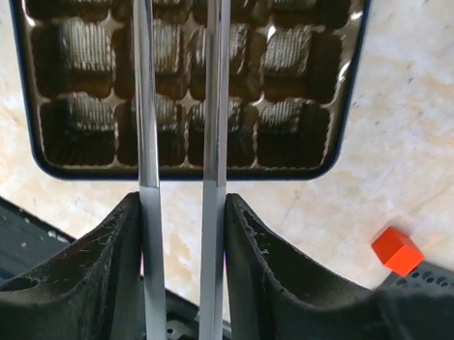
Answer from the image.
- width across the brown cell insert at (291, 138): 4.2 cm
